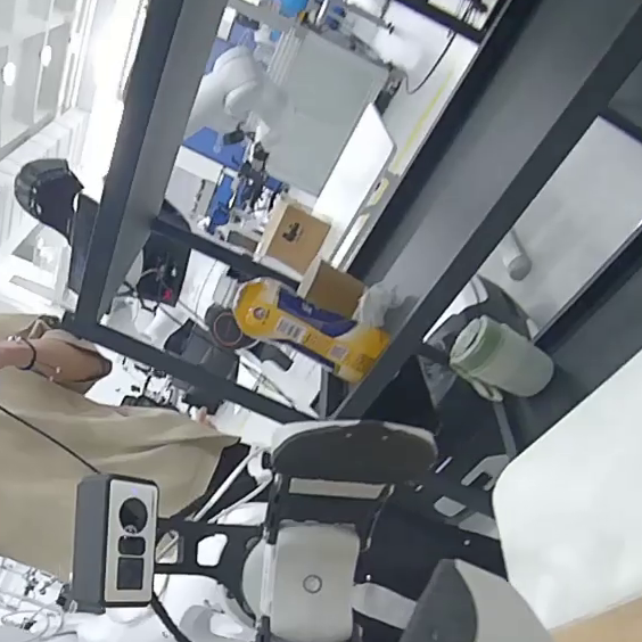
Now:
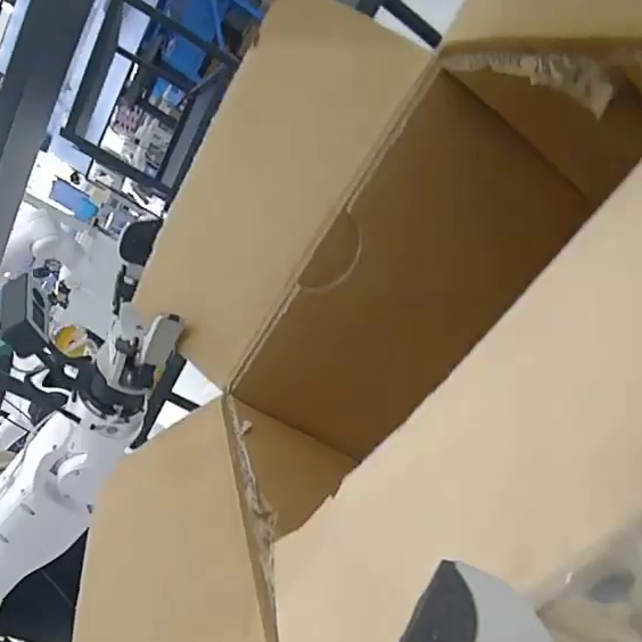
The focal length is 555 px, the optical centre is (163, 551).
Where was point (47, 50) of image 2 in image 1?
out of view
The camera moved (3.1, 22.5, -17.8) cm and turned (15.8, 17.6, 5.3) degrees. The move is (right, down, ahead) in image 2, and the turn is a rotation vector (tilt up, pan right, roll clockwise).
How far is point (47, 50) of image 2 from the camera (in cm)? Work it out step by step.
Match in image 1: out of view, so can't triangulate
Depth ≈ 68.1 cm
